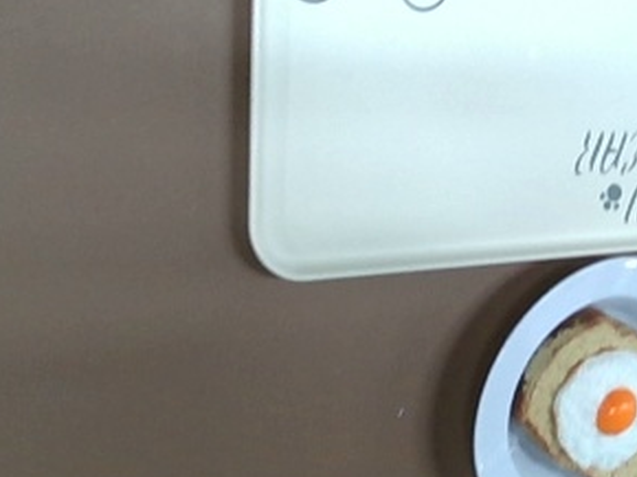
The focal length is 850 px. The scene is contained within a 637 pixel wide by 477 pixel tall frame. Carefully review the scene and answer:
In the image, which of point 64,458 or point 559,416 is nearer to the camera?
point 64,458

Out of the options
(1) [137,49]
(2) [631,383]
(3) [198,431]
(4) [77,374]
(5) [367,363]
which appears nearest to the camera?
(1) [137,49]

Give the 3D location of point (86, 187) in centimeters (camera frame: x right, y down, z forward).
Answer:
(-11.6, -2.5, 45.1)

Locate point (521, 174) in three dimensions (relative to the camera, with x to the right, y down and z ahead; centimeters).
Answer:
(13.4, -4.2, 55.0)

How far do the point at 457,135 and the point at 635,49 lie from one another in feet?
0.48

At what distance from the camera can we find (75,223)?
1.487ft

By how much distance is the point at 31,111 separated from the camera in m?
0.43

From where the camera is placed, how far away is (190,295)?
486 mm

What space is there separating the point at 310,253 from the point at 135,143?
0.385ft

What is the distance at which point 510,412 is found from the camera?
0.59 metres

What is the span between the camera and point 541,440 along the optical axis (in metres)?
0.58

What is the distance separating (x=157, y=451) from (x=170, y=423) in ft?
0.06

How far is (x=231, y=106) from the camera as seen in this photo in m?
0.47

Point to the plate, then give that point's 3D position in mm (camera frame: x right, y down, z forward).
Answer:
(515,469), at (137, 161, 577)

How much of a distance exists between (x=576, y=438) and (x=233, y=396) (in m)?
0.24

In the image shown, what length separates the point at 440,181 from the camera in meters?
0.53

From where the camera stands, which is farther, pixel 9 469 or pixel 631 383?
pixel 631 383

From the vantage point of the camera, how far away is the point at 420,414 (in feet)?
1.86
